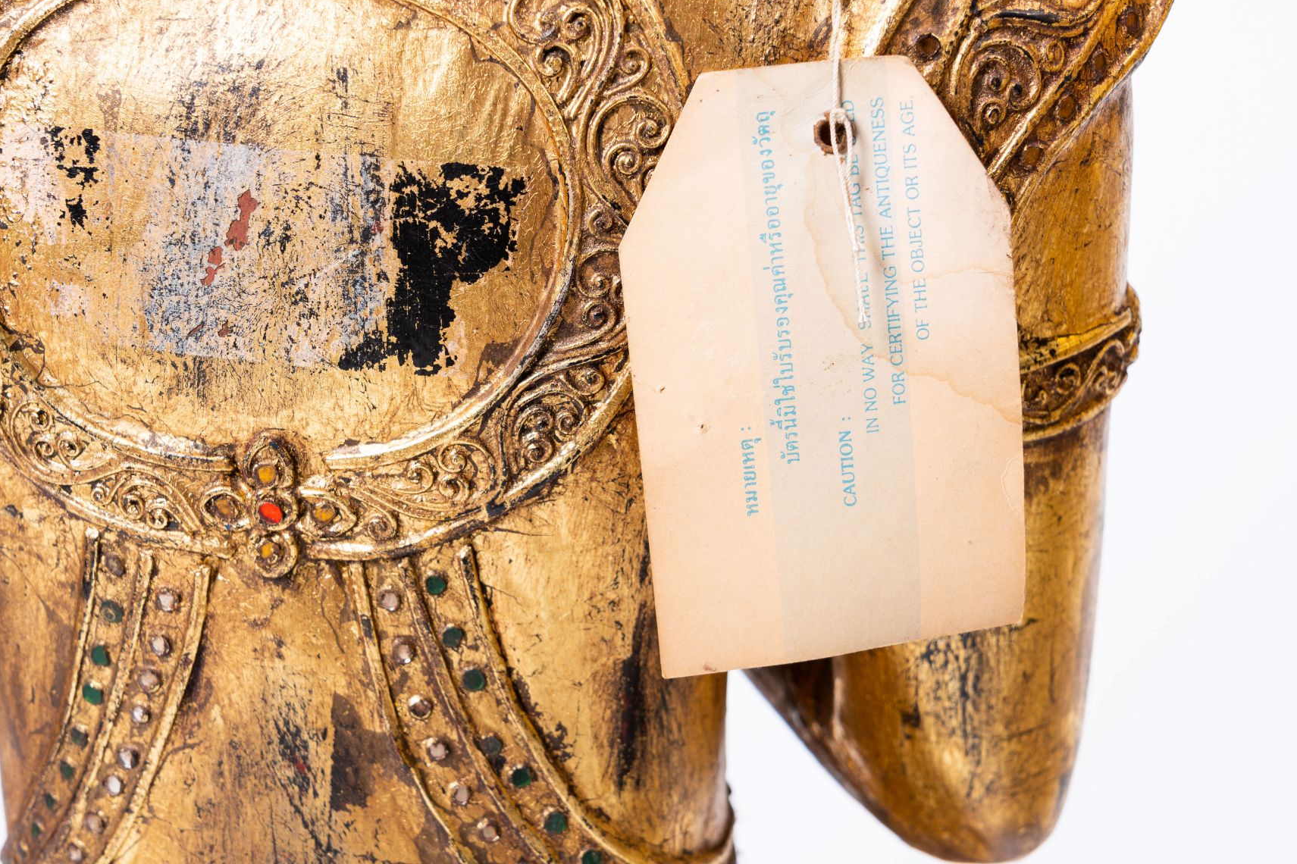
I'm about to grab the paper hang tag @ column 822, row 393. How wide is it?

7.3 cm

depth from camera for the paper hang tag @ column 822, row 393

44.3 cm

